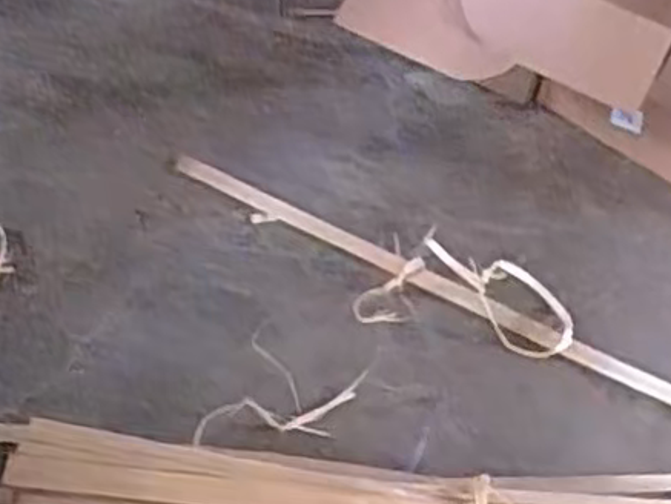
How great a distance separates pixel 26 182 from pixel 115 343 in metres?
0.23

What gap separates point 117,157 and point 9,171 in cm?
11.7

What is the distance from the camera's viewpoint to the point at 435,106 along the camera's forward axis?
51.27 inches

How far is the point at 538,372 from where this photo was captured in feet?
3.25

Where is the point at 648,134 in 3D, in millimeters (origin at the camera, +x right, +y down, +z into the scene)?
(378, -142, 1221)

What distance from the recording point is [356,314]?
0.99 m

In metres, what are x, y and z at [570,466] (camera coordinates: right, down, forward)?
(0.211, 0.192, 0.903)

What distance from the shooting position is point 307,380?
95.0 cm

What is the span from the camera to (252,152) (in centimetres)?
121.4

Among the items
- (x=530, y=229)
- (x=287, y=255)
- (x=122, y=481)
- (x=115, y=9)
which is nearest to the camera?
(x=122, y=481)

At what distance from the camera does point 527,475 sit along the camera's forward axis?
89.1 centimetres

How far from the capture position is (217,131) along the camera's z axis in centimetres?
126.4

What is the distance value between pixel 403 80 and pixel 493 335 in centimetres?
42.2

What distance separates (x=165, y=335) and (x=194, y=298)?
5.2 cm

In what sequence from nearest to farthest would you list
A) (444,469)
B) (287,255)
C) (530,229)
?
(444,469)
(287,255)
(530,229)

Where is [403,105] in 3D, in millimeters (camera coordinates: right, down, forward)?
(85, -185, 1280)

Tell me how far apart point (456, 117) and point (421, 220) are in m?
0.20

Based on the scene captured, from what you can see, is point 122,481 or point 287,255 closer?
point 122,481

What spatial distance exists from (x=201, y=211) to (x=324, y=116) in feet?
0.80

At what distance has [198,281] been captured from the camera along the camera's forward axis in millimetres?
1034

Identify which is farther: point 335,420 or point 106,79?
point 106,79

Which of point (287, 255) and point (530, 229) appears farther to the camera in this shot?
point (530, 229)

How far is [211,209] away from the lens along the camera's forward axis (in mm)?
1112
